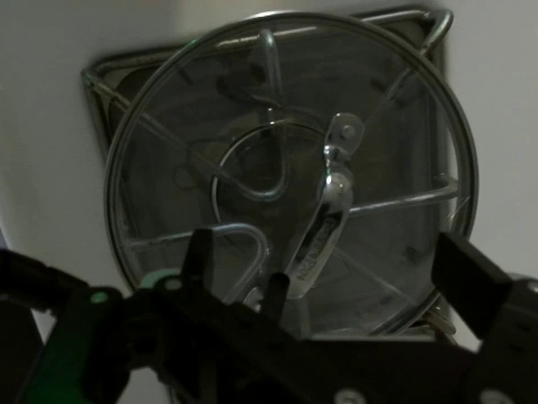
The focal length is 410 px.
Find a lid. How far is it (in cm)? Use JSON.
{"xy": [291, 145], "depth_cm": 26.6}
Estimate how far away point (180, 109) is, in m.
0.258
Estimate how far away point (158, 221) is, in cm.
28.2
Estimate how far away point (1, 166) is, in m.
0.250
